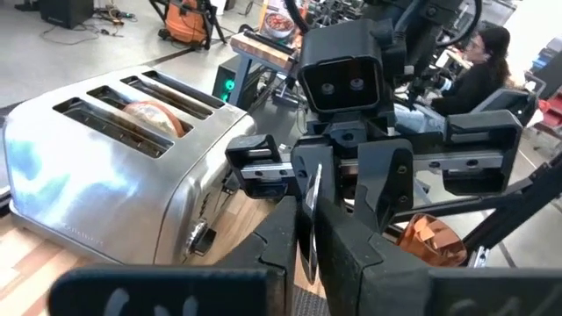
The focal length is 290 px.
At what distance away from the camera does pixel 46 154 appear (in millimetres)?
316

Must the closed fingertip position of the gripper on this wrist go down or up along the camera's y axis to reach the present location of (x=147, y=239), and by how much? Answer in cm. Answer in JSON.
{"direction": "down", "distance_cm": 7.4}

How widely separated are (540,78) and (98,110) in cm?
542.6

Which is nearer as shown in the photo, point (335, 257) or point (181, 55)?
point (335, 257)

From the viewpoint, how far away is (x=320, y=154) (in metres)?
0.178

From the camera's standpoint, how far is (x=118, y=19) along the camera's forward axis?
11.452 ft

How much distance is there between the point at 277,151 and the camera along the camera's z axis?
0.717 feet

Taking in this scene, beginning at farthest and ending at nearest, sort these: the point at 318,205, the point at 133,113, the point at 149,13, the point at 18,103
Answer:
the point at 149,13, the point at 18,103, the point at 133,113, the point at 318,205

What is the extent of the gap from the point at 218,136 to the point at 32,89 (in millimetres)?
2366

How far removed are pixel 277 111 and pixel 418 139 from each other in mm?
2594

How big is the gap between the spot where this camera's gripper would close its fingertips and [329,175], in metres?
0.069

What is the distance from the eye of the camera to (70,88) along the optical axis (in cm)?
35.9

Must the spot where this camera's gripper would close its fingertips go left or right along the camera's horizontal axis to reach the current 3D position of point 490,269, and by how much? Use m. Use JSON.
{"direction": "right", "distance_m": 0.016}

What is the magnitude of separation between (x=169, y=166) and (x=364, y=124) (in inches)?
8.96

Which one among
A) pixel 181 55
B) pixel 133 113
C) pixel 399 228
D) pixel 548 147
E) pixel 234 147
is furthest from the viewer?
pixel 548 147

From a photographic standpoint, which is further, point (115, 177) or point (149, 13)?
point (149, 13)

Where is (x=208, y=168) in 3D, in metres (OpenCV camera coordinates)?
(-0.090, 0.009, 0.346)

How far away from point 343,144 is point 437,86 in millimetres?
1370

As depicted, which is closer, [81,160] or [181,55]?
[81,160]

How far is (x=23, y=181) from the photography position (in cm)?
34.0

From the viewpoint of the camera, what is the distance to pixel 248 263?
59mm

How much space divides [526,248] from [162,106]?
3.298 m

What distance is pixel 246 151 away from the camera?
0.215m

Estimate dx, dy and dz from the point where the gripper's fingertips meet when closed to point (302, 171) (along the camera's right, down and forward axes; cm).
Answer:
(0.3, -1.2, 7.9)

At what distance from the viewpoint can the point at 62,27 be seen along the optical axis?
9.356 ft

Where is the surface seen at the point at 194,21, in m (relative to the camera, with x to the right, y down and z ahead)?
(-1.064, -1.679, 3.406)

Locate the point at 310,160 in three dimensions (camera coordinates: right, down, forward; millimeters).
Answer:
(18, 0, 182)
